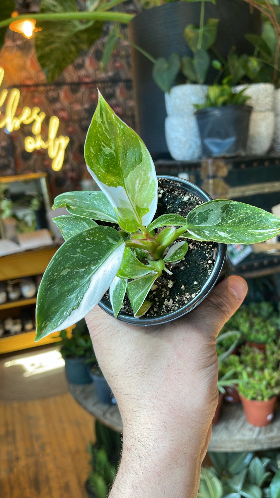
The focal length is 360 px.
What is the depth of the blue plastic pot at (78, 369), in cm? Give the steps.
Edge pixels: (64, 358), (91, 382)
Actual size: about 11.9 cm
Size in the image = sqrt((91 - 64)^2 + (382 - 358)^2) = 36 px
Depth = focal length * actual size / size in the image = 360 * 11.9 / 36 = 119.0 cm
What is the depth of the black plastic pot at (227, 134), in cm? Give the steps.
Edge pixels: (195, 114), (250, 114)
Actual size: about 10.3 cm
Size in the image = 250 - 195 = 55 px
Depth = focal length * actual size / size in the image = 360 * 10.3 / 55 = 67.4 cm
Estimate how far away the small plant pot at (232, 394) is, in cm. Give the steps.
Edge pixels: (232, 387), (232, 403)
Actual size: about 4.4 cm
Size in the image = 403 - 387 = 16 px
Depth = focal length * actual size / size in the image = 360 * 4.4 / 16 = 99.0 cm
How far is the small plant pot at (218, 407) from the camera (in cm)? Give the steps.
Edge pixels: (222, 393), (214, 425)
Actual size: about 8.5 cm
Size in the image = sqrt((222 - 214)^2 + (425 - 393)^2) = 33 px
Depth = focal length * actual size / size in the image = 360 * 8.5 / 33 = 92.7 cm
